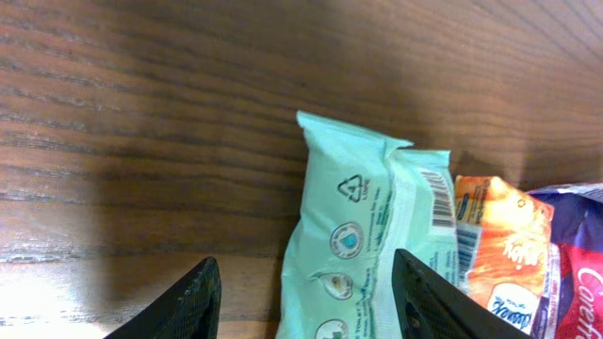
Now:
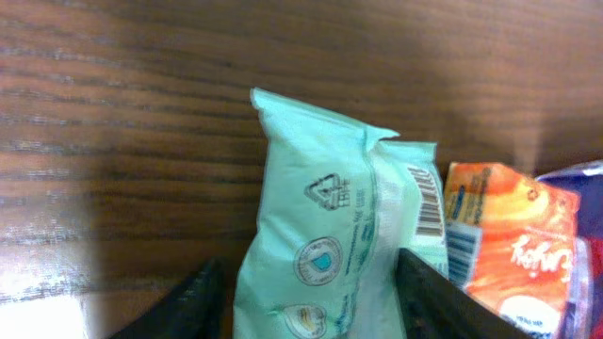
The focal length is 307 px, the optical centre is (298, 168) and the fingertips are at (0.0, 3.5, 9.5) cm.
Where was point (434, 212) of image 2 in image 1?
[446, 207]
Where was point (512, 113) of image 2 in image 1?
[503, 139]
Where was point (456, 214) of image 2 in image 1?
[461, 215]
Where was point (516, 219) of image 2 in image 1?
[508, 221]
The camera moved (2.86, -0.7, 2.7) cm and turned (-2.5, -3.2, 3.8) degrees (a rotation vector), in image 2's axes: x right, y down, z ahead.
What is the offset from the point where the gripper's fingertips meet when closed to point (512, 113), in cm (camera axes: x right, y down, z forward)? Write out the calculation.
In image 1: (503, 139)
Lens distortion: small, but the shift is too small to rely on once the turn is undone
Estimated depth ≈ 15.8 cm
Right of the camera = (x − centre x) × depth / focal length = (512 − 298) × 15.8 / 307 = 11.0 cm
Down from the camera = (y − centre y) × depth / focal length = (113 − 168) × 15.8 / 307 = -2.8 cm
From the fingertips = (right, down, depth) − fingertips = (11.0, -2.8, 15.8) − (0.0, 3.5, 9.5) = (11.0, -6.3, 6.3) cm
If I closed now, would that point be between the fingertips? no
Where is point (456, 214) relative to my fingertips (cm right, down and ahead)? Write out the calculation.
In image 1: (461, 215)
Lens distortion: small
Without the rotation = (461, 215) rotated by (2.5, 3.2, -3.8) degrees = (485, 191)
Disparity in x = 485 − 456 = 29 px
Pixels from centre = 485 − 298 = 187 px
Depth = (focal length × move right − pixels from centre × move ahead) / disparity = (307 × 2.86 − 187 × 2.7) / 29 = (878.02 − 504.9) / 29 = 373.12 / 29 = 12.9 cm
Right of the camera = (x − centre x) × depth / focal length = (456 − 298) × 12.9 / 307 = 6.6 cm
Down from the camera = (y − centre y) × depth / focal length = (214 − 168) × 12.9 / 307 = 1.9 cm
From the fingertips = (right, down, depth) − fingertips = (6.6, 1.9, 12.9) − (0.0, 3.5, 9.5) = (6.6, -1.6, 3.4) cm
If I closed now, would that point be between the fingertips? no
